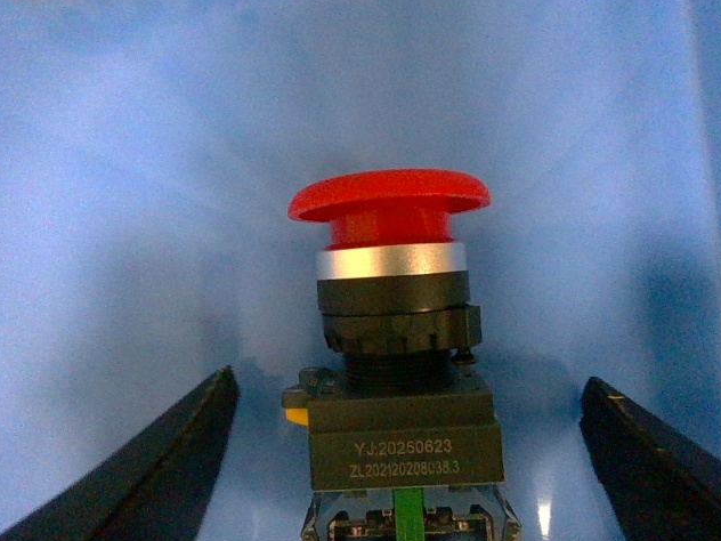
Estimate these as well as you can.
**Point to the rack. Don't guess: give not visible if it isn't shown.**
not visible

